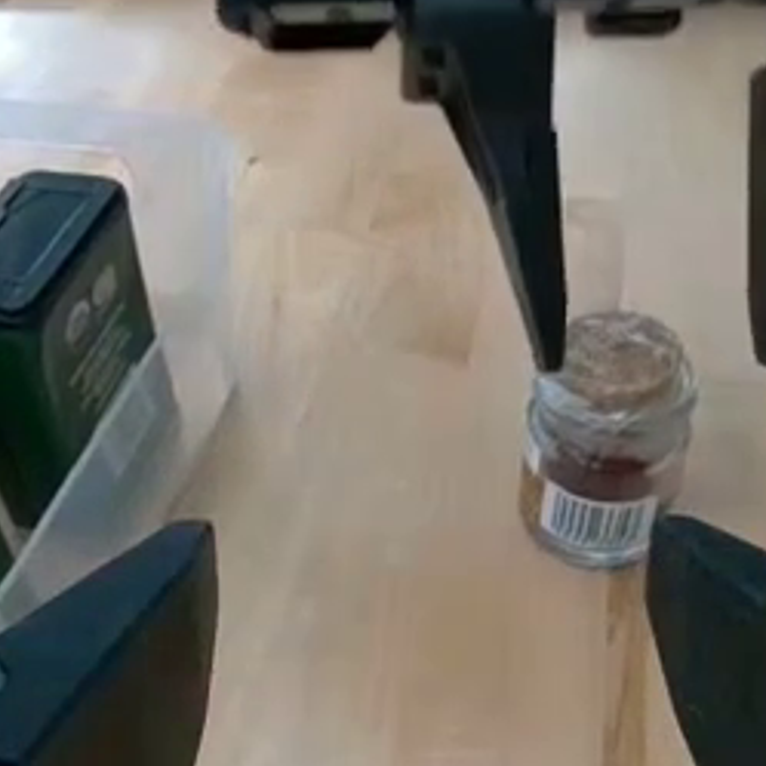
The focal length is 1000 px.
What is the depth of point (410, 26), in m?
0.20
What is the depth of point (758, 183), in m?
0.23
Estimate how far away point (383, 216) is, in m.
0.39
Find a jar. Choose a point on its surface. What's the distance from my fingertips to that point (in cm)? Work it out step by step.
Where the fingertips would meet: at (420, 576), depth ~ 11.0 cm
Jar: at (610, 407), depth ~ 22.7 cm
Forward = object depth - fingertip depth = 22.7 - 11.0 = 11.7 cm
Right of the fingertips ~ 5.4 cm
Down from the fingertips ~ -1.8 cm
Total distance = sqrt(forward**2 + right**2 + down**2) = sqrt(11.7**2 + 5.4**2 + (-1.8)**2) = 13.0 cm
